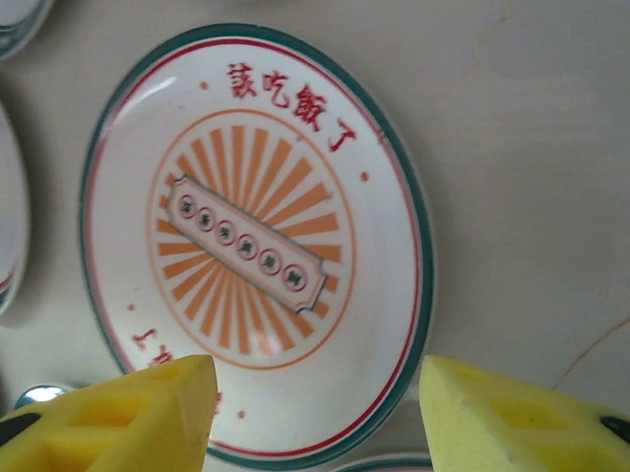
Any idea how far the surface at (x=488, y=357) is from the surface at (x=583, y=86)?
The vector from the surface at (x=488, y=357) to the surface at (x=583, y=86) has a length of 8.6 cm.
Any idea how far the surface at (x=463, y=182) is from the surface at (x=480, y=456)?
The vector from the surface at (x=463, y=182) to the surface at (x=480, y=456) has a length of 8.5 cm.
Any idea how far the surface at (x=608, y=456) is from the surface at (x=132, y=213)?
The vector from the surface at (x=608, y=456) to the surface at (x=132, y=213) has a length of 20.9 cm.
Find the depth of the surface at (x=132, y=213).
The scene depth at the surface at (x=132, y=213) is 20.6 cm.
How far does the camera sit from the surface at (x=95, y=417)?
The depth of the surface at (x=95, y=417) is 7.0 cm.
What depth would a depth sensor at the camera report for the surface at (x=608, y=456)?
The surface at (x=608, y=456) has a depth from the camera of 5.5 cm.
